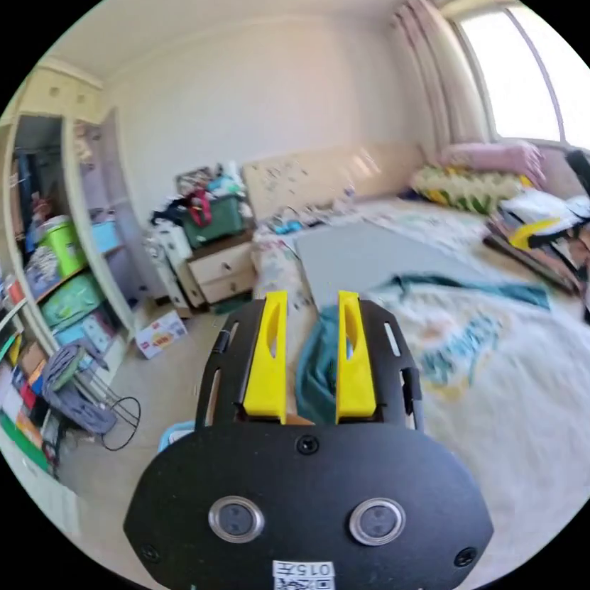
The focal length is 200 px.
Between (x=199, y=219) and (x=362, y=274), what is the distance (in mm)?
1358

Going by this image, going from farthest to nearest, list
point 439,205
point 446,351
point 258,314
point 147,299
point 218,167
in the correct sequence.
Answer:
point 147,299
point 218,167
point 439,205
point 446,351
point 258,314

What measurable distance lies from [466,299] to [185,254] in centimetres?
167.2

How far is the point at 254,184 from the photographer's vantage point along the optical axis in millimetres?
1618

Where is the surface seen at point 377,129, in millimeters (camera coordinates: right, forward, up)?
(829, 1534, 1741)

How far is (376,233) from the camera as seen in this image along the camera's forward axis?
0.859 meters

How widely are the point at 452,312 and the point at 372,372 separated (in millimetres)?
388

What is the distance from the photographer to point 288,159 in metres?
1.583

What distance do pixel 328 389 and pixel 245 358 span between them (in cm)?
24.6

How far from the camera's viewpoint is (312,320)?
470mm

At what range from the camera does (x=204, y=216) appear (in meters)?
1.388

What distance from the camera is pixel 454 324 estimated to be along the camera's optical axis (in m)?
0.302

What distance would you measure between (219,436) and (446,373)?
32.0 centimetres

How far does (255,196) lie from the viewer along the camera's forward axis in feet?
5.411

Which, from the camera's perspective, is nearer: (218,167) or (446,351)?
(446,351)

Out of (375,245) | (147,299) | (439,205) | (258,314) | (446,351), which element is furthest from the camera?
(147,299)

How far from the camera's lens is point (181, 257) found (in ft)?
4.491

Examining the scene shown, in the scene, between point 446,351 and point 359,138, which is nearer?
point 446,351

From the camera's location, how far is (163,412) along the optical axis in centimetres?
84.2

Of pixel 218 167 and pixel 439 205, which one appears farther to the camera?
pixel 218 167

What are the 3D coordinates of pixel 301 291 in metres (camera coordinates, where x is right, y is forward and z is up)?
(0.019, 0.598, 0.011)

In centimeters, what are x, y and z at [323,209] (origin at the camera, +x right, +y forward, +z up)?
(21.2, 144.6, 66.5)

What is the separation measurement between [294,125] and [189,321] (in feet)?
6.558
